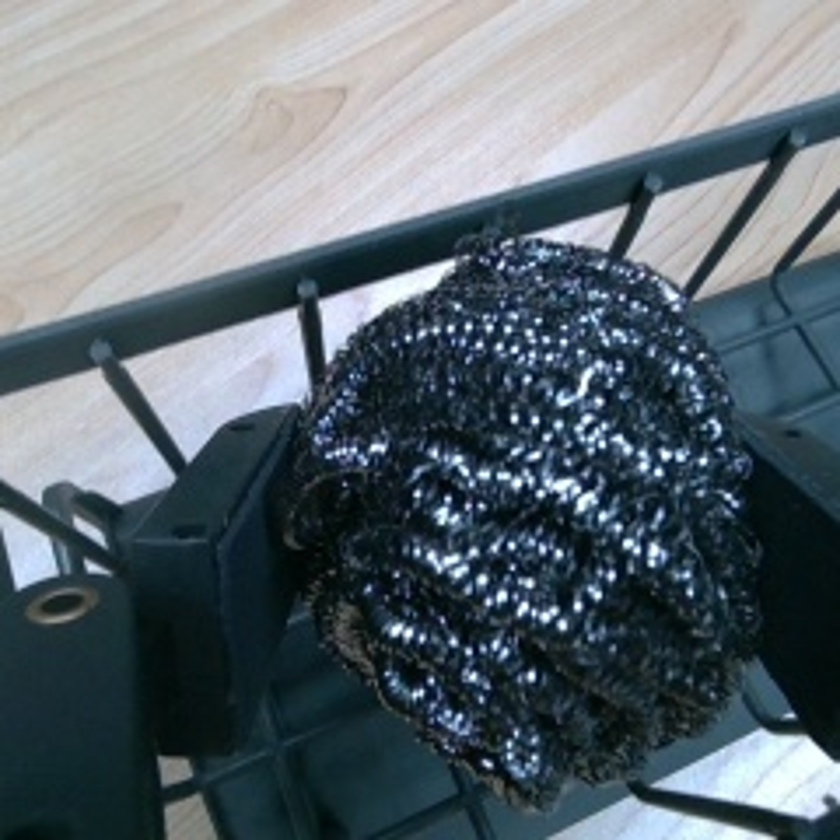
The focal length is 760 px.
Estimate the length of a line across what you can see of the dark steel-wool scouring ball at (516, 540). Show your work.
True size ≈ 5.1 cm
Edge pixels: (355, 671), (722, 374)
Size in pixels = √((722 − 355)² + (671 − 374)²) = 472 px
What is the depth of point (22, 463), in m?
0.189
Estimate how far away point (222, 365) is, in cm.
20.6
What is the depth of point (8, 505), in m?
0.086
